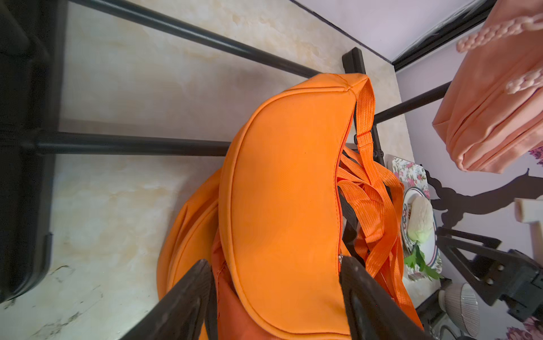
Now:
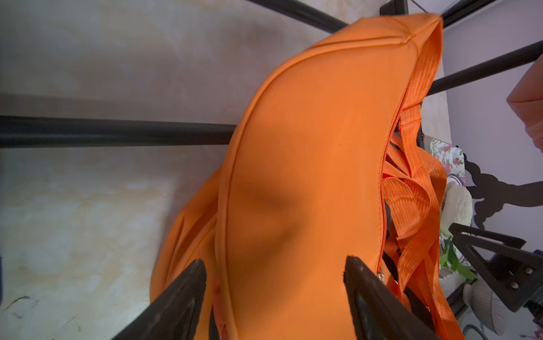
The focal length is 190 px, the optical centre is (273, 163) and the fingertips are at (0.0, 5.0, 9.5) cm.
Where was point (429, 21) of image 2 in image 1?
[361, 79]
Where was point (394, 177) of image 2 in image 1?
[349, 181]
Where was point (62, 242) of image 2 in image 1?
[95, 226]
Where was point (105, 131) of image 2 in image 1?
[134, 143]
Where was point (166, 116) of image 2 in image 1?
[174, 135]
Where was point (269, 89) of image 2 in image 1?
[256, 118]
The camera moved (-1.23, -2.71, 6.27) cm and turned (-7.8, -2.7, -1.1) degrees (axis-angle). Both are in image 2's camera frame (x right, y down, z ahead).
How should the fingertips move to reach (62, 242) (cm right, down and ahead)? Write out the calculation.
Same point in image 1: (95, 226)
Lens distortion: small
With the camera's turn undone = (95, 226) rotated by (7.8, 2.7, 1.1) degrees = (116, 193)
Disparity in x = 116 - 62 = 54 px
Pixels from centre = 116 - 273 = -157 px
Depth = (focal length × move right - pixels from centre × move ahead) / disparity = (190 × (-1.23) - (-157) × 6.27) / 54 = (-233.7 - (-984.39)) / 54 = 750.69 / 54 = 13.9 cm
Right of the camera ≈ -15.5 cm
Down from the camera ≈ 5.5 cm
Offset = (right, down, depth) - fingertips = (-15.5, 5.5, 13.9) - (0.0, 5.0, 9.5) = (-15.5, 0.5, 4.4) cm
Is that point where the fingertips would close? no
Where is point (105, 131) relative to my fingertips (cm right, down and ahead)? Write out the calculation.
Same point in image 1: (134, 143)
Lens distortion: small
With the camera's turn undone = (134, 143) rotated by (7.8, 2.7, 1.1) degrees = (145, 115)
Disparity in x = 145 - 105 = 40 px
Pixels from centre = 145 - 273 = -128 px
Depth = (focal length × move right - pixels from centre × move ahead) / disparity = (190 × (-1.23) - (-128) × 6.27) / 40 = (-233.7 - (-802.56)) / 40 = 568.86 / 40 = 14.2 cm
Right of the camera ≈ -12.6 cm
Down from the camera ≈ -2.2 cm
Offset = (right, down, depth) - fingertips = (-12.6, -2.2, 14.2) - (0.0, 5.0, 9.5) = (-12.6, -7.2, 4.7) cm
Is that point where the fingertips would close? no
